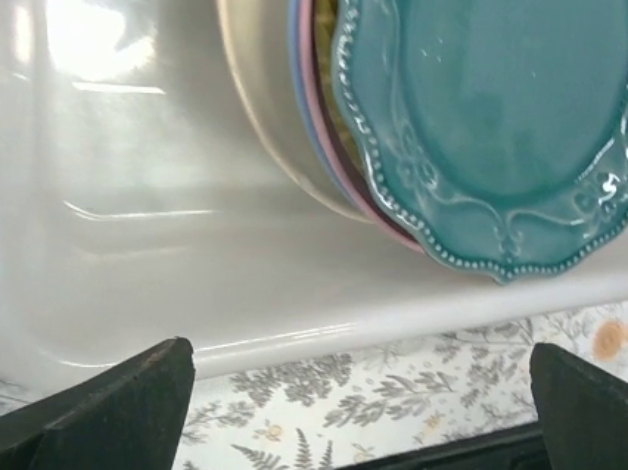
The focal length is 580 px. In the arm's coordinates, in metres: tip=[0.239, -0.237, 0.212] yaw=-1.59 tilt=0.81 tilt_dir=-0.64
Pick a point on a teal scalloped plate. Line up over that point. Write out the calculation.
Teal scalloped plate: at (516, 64)
Spot straight below the gripper: (184, 250)
Gap right in the picture ≈ 0.121 m
Gap up in the picture ≈ 0.087 m
Picture right, in the arm's axes = (cos(yaw), sin(yaw)) = (cos(-1.59), sin(-1.59)) = (-0.019, -1.000)
Picture up, in the arm's axes = (-sin(yaw), cos(yaw)) = (1.000, -0.019)
Move = gap right · picture right + gap up · picture up = 0.121 · (-0.019, -1.000) + 0.087 · (1.000, -0.019) = (0.085, -0.123) m
Target = tip + move = (0.239, -0.237) + (0.085, -0.123) = (0.324, -0.360) m
Length of the move = √(0.085² + (-0.123)²) = 0.150 m
Lined up already (within 0.02 m)? 0.150 ≥ 0.02, so no
